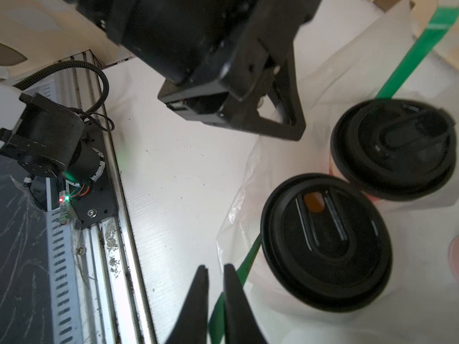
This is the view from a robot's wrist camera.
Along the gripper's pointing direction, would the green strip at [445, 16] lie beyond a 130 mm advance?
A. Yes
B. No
B

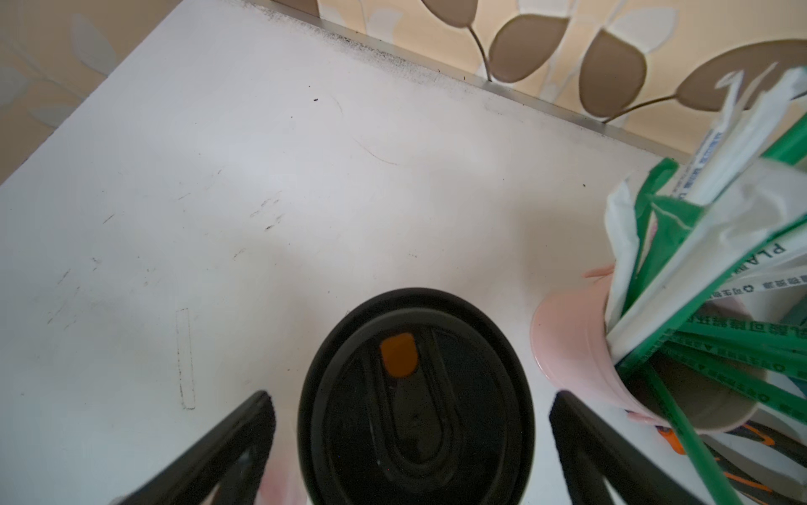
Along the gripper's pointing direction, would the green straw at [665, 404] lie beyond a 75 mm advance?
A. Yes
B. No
B

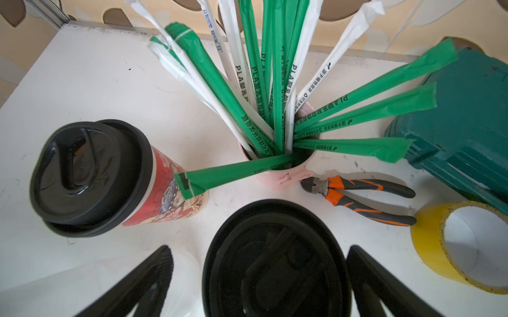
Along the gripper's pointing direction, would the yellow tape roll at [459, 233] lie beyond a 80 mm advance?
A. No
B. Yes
B

